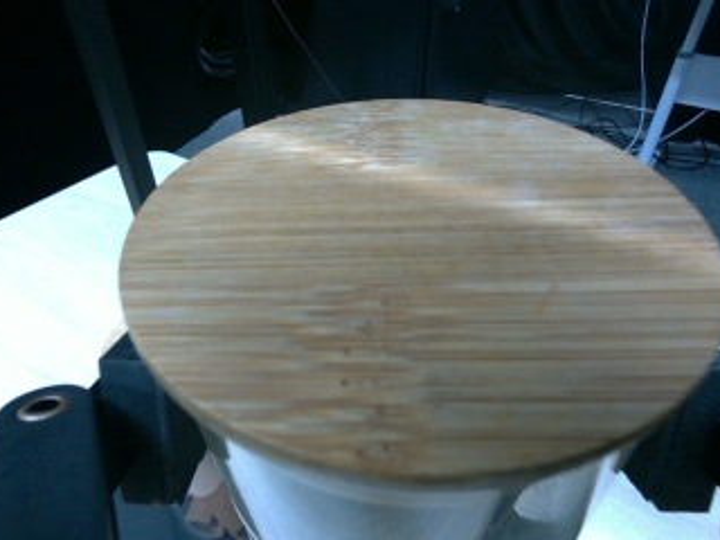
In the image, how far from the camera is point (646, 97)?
170.6 centimetres

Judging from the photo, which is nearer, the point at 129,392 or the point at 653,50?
the point at 129,392

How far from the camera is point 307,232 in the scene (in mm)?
67

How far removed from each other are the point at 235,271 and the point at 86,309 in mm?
307

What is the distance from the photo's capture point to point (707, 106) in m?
1.511

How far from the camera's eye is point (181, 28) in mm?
1373

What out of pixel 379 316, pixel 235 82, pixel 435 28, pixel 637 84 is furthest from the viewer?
pixel 637 84

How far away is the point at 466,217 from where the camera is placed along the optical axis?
6.9cm

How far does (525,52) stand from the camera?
1.878 m

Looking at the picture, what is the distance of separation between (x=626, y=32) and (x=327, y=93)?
1031 millimetres

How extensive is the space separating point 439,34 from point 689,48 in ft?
2.379

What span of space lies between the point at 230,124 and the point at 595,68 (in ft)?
4.347

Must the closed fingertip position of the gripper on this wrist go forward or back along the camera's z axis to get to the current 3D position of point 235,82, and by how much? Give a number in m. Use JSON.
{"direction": "forward", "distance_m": 1.470}

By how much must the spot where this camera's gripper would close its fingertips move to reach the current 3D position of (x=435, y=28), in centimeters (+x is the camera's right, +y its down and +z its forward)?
(20.8, -70.0, 128.7)

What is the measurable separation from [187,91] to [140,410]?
5.170 ft

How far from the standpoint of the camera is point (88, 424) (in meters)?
0.068

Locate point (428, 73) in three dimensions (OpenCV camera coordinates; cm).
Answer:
(20.4, -58.8, 146.1)

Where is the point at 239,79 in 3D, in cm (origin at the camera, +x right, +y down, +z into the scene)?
(-36.6, -57.7, 147.4)

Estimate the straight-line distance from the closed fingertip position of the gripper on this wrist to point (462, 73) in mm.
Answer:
1752

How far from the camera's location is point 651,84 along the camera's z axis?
1678mm

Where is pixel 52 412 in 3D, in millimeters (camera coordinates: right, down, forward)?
(-45, 21, 70)

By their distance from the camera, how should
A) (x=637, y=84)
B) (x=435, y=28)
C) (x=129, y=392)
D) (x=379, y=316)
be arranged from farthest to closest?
(x=637, y=84)
(x=435, y=28)
(x=129, y=392)
(x=379, y=316)

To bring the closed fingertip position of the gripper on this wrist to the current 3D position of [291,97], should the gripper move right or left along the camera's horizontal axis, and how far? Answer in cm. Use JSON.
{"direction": "left", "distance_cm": 23.6}

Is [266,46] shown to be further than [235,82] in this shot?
No

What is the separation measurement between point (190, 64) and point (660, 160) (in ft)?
5.354

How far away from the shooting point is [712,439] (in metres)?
0.076
